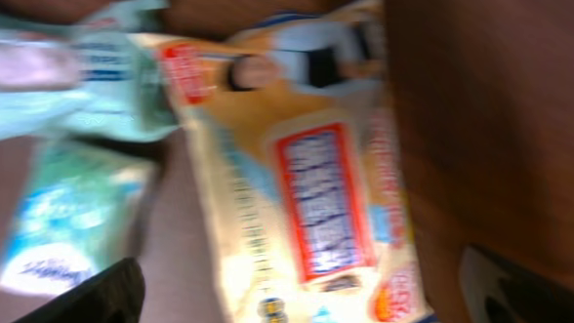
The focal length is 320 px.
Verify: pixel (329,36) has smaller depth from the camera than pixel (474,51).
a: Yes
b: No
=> a: Yes
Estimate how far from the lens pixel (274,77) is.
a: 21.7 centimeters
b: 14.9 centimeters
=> b: 14.9 centimeters
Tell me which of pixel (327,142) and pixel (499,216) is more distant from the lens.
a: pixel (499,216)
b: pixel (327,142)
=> a: pixel (499,216)
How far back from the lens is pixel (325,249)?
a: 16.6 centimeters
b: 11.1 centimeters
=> a: 16.6 centimeters
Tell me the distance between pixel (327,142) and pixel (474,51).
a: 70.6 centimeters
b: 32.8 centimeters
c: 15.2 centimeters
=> c: 15.2 centimeters
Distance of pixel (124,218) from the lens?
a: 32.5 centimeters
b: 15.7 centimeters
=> b: 15.7 centimeters
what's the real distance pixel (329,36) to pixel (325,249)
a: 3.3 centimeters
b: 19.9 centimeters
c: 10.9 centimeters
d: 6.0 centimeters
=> c: 10.9 centimeters
